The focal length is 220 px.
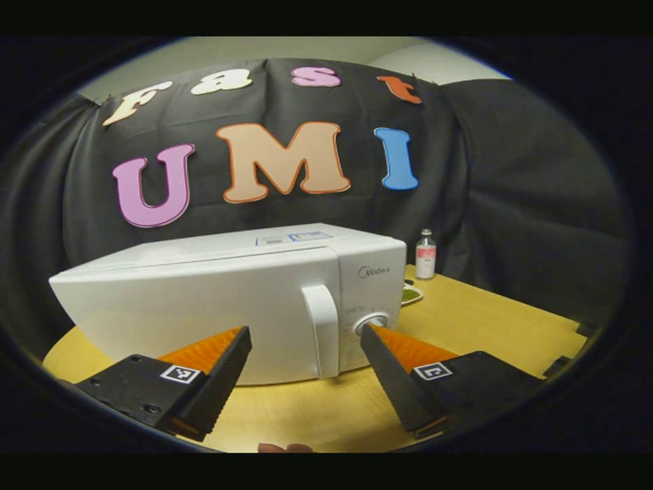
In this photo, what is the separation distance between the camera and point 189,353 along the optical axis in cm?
8.4

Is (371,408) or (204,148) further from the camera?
(204,148)

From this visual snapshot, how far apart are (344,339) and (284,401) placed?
0.12 meters

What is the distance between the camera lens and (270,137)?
1.698ft

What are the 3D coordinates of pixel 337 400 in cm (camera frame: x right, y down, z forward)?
(1.8, 20.7, 19.3)

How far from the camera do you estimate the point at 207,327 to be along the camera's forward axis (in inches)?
6.56

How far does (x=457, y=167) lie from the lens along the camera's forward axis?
0.69 meters

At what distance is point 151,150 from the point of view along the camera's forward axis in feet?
1.41

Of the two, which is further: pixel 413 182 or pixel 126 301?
pixel 413 182

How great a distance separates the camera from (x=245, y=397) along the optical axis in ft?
0.63

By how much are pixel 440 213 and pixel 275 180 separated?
22.69 inches

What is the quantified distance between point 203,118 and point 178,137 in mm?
96

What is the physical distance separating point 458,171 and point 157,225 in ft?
3.45

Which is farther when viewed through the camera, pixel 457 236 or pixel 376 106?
pixel 457 236

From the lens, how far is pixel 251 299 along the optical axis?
0.17 meters

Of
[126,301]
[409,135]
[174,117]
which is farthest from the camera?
[409,135]

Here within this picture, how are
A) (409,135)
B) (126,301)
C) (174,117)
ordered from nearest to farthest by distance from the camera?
(126,301) < (174,117) < (409,135)

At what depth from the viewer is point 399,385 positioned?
0.250 feet

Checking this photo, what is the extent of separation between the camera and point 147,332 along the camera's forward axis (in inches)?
5.94

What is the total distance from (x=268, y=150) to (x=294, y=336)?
1.743 ft

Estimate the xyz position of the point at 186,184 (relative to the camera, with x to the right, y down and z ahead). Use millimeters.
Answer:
(-380, -195, 484)

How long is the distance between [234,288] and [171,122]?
656 millimetres

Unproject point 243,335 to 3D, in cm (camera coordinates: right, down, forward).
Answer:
(-5.2, 6.5, 11.8)
